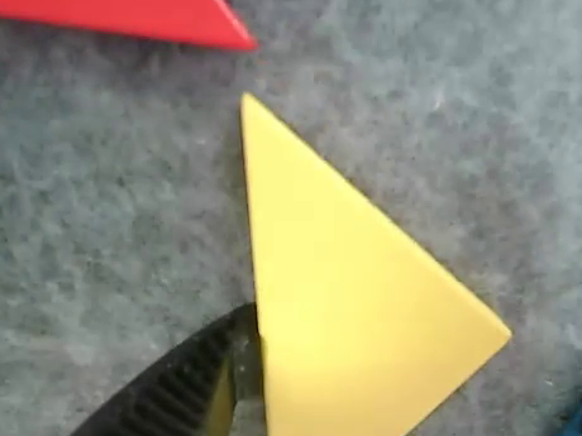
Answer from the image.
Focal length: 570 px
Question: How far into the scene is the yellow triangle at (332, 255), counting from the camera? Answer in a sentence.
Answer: The depth of the yellow triangle at (332, 255) is 10.7 cm.

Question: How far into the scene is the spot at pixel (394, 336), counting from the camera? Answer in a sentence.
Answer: The depth of the spot at pixel (394, 336) is 11.1 cm.

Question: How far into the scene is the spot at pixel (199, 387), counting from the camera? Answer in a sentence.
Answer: The depth of the spot at pixel (199, 387) is 10.1 cm.

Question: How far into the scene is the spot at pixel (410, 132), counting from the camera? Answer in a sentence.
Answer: The depth of the spot at pixel (410, 132) is 10.9 cm.

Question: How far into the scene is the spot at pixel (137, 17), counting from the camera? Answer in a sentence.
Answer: The depth of the spot at pixel (137, 17) is 9.2 cm.

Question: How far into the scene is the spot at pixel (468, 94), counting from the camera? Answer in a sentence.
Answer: The depth of the spot at pixel (468, 94) is 10.7 cm.

